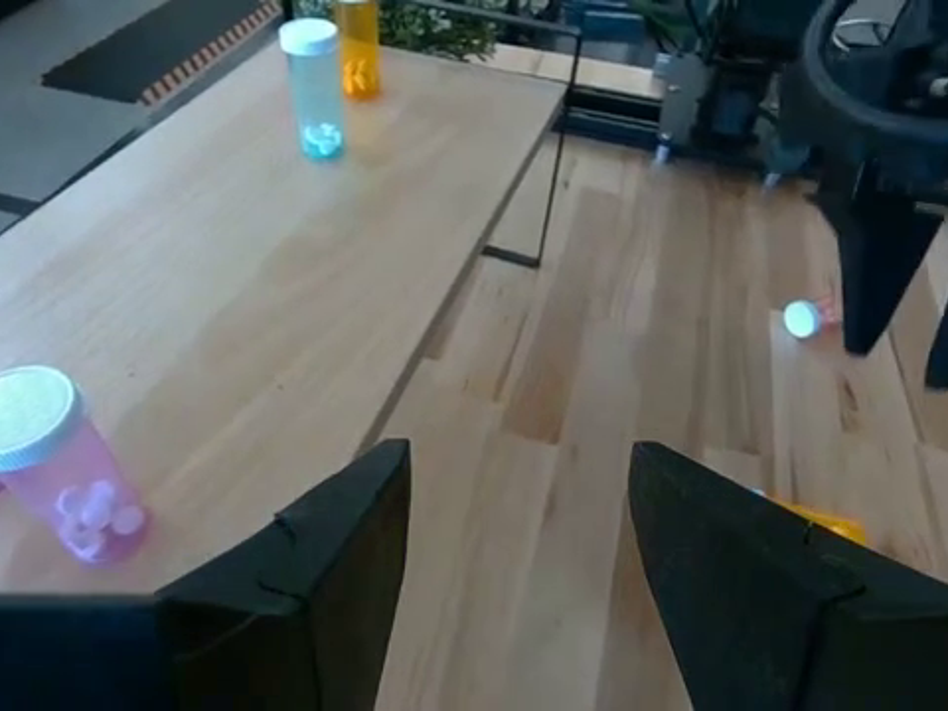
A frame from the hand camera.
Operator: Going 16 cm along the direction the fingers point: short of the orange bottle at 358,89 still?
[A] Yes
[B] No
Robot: A
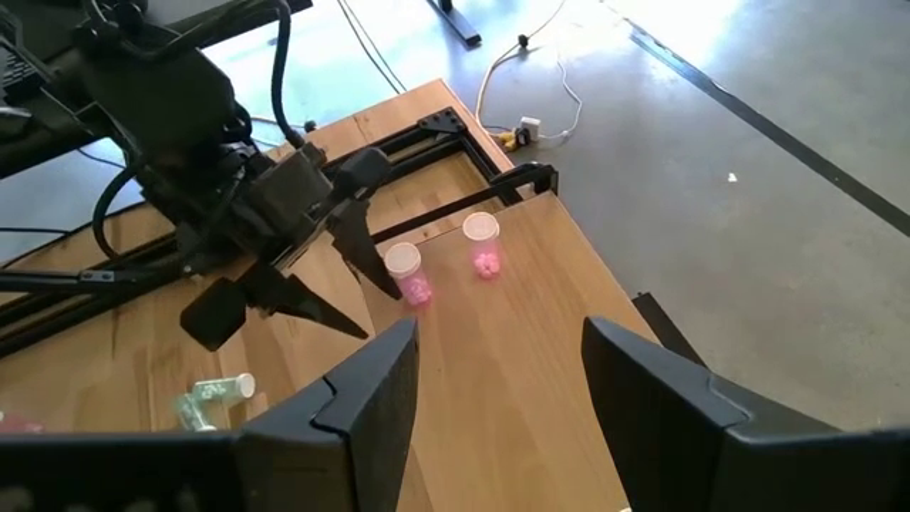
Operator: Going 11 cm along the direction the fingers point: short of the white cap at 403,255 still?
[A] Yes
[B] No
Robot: A
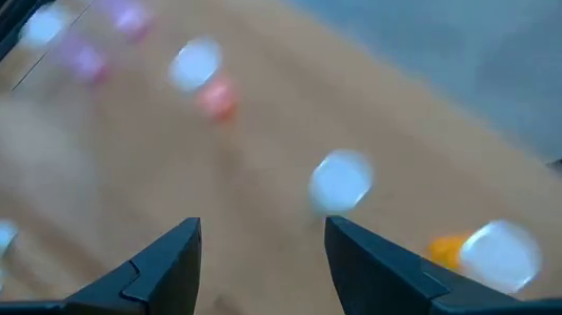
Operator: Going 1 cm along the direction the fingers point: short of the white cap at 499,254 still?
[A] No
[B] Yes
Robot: B
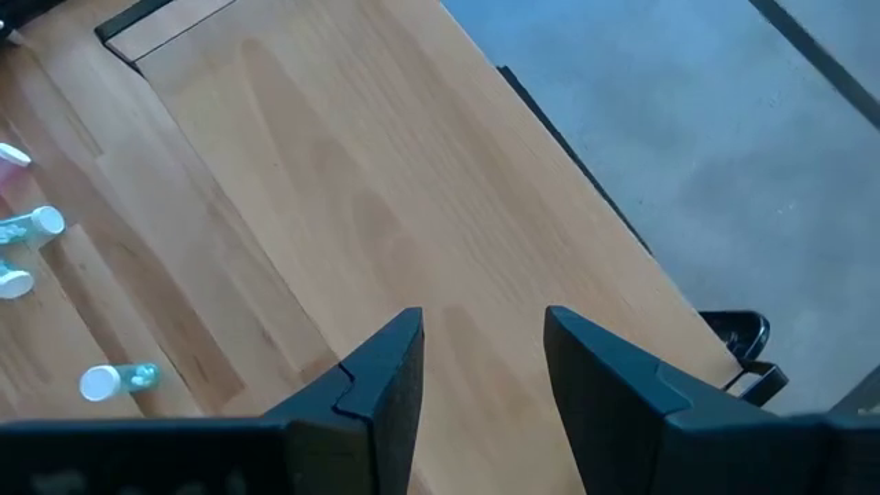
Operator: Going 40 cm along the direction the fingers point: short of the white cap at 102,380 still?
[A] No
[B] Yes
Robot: A
